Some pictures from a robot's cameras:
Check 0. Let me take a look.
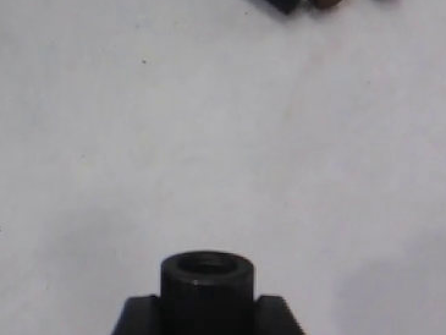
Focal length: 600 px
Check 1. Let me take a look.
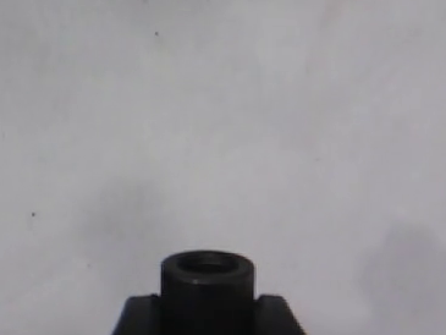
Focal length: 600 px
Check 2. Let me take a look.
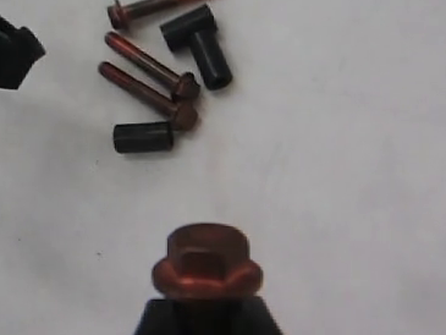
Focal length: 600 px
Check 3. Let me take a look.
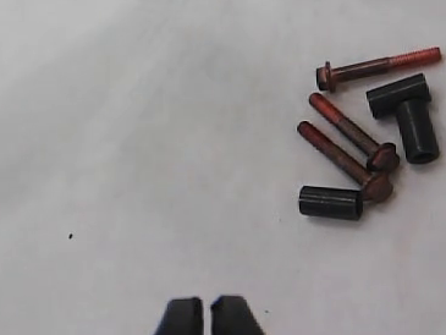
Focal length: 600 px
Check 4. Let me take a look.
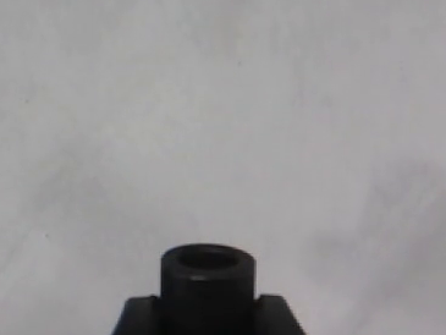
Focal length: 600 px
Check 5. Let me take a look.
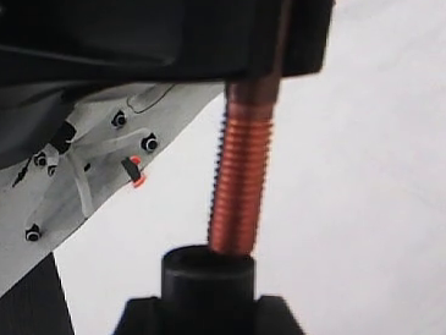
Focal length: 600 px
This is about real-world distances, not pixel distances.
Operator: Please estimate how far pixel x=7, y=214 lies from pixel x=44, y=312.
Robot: 80.0in
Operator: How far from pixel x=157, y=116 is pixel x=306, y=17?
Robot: 87.5in
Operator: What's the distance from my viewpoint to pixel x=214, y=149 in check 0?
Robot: 11.5in
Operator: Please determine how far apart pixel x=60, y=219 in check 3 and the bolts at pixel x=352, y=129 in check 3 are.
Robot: 8.7in
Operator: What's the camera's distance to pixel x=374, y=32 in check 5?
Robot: 23.1in
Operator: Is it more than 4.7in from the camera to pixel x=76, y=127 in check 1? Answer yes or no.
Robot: yes
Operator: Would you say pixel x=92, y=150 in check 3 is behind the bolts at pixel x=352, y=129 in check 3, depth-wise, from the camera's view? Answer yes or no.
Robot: yes
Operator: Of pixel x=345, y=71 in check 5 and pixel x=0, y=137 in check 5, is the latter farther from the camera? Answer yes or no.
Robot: yes
